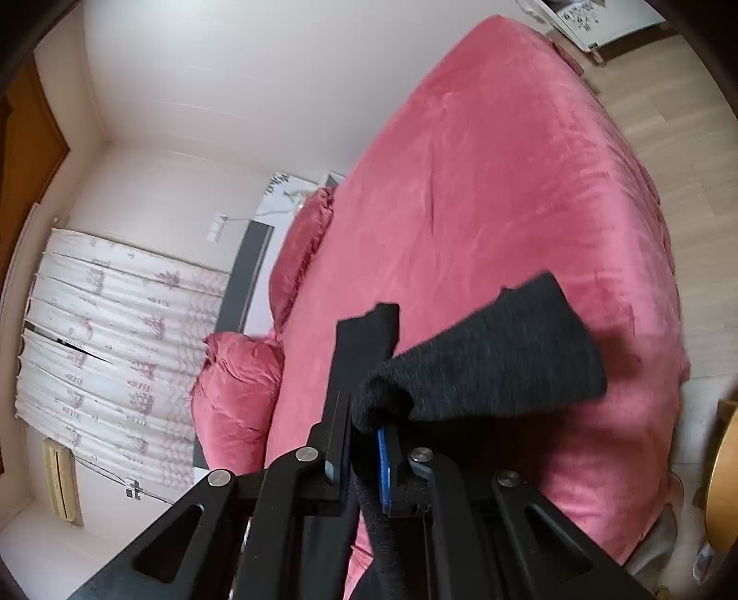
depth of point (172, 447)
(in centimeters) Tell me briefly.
The z-distance from the camera to point (172, 447) is 165.3 cm.

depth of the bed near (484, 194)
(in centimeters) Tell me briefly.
The z-distance from the camera to the bed near (484, 194) is 31.9 cm.

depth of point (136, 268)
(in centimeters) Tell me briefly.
The z-distance from the camera to point (136, 268) is 169.9 cm.

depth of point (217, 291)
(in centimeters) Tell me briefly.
The z-distance from the camera to point (217, 291) is 198.9 cm.

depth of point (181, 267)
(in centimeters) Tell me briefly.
The z-distance from the camera to point (181, 267) is 187.6 cm.

